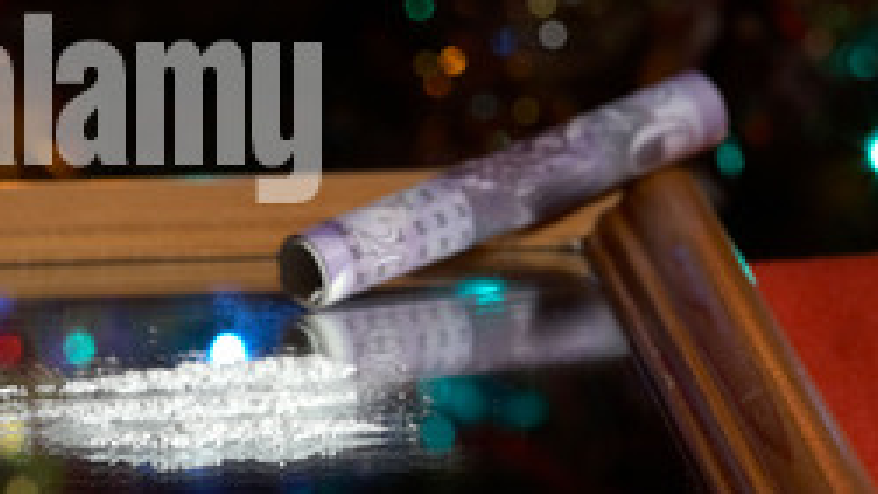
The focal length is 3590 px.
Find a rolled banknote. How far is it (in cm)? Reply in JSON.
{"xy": [505, 190], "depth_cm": 60.0}
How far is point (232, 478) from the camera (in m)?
0.505
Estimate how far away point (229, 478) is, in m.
0.505
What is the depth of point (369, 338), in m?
0.567
